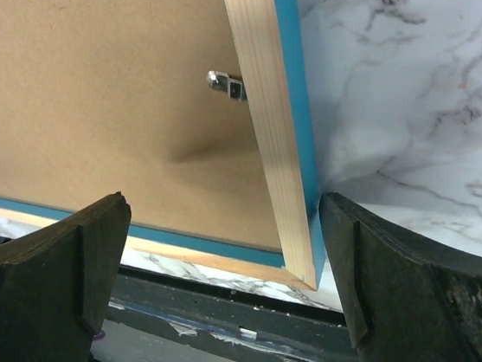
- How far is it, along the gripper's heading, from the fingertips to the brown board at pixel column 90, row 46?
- 5 cm
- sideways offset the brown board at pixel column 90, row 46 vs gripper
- left: 6 cm
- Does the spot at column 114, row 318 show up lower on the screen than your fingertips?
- yes
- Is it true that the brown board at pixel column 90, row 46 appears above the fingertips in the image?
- yes
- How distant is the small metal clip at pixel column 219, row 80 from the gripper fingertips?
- 5 cm
